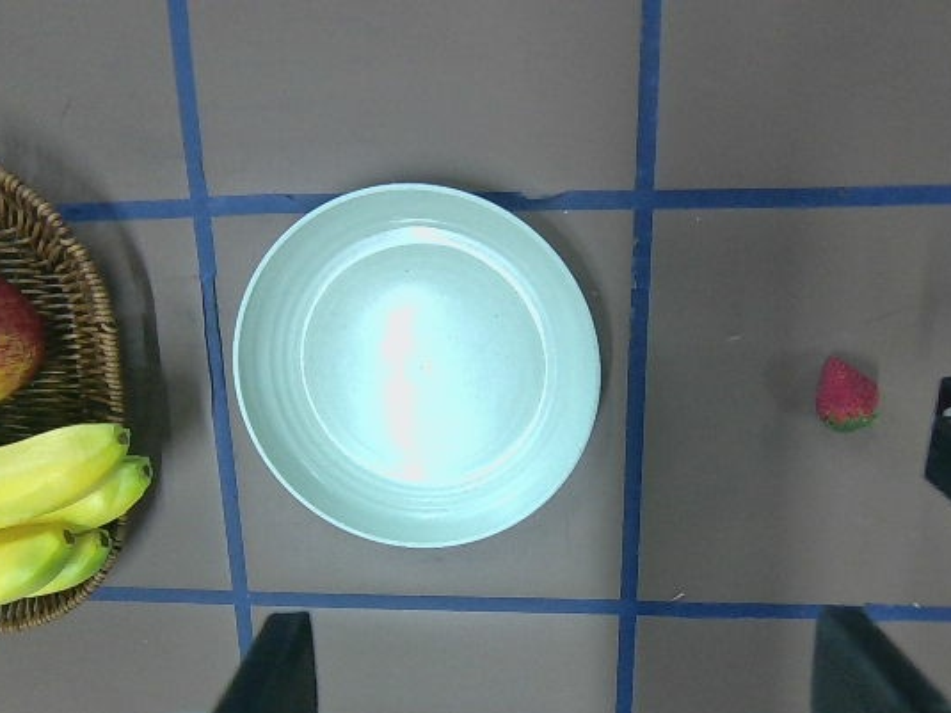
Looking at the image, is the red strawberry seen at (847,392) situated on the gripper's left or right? right
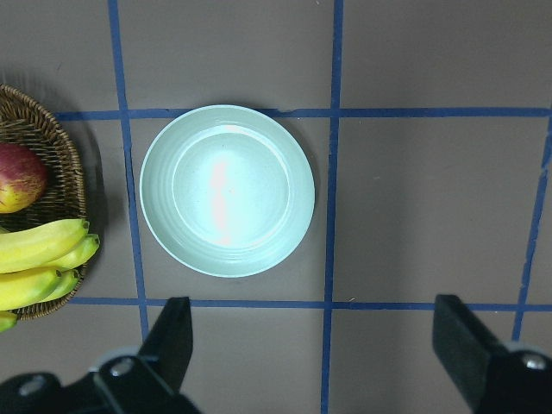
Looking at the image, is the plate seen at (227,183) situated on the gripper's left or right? left
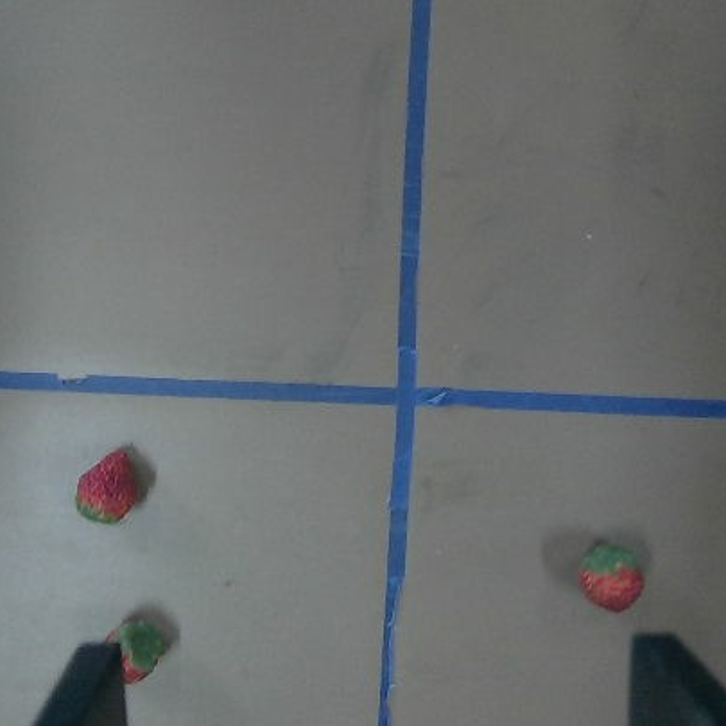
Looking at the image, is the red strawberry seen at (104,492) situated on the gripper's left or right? left
